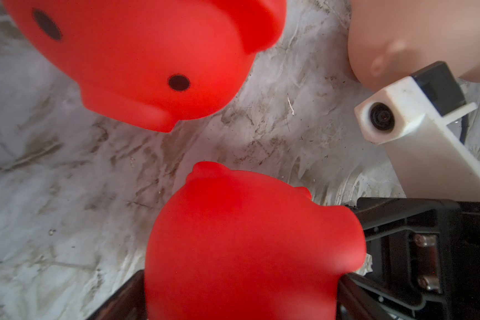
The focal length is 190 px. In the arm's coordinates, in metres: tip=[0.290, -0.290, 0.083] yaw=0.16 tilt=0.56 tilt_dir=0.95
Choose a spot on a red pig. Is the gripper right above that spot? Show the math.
Red pig: pixel (251, 235)
Going straight down, the gripper lands at: (240, 277)
Offset right in the image ≈ -0.002 m
Offset up in the image ≈ 0.029 m
Image right, in the arm's axes = (cos(yaw), sin(yaw)) = (cos(0.16), sin(0.16)) = (0.987, 0.159)
Image up, in the arm's axes = (-sin(yaw), cos(yaw)) = (-0.159, 0.987)
Move = offset right × image right + offset up × image up = -0.002 × (0.987, 0.159) + 0.029 × (-0.159, 0.987) = (-0.007, 0.028) m
New position = tip + move = (0.290, -0.290) + (-0.007, 0.028) = (0.283, -0.262) m
Length of the move = √((-0.007)² + 0.028²) = 0.029 m
Lined up (within 0.02 m)? 0.029 ≥ 0.02, so no
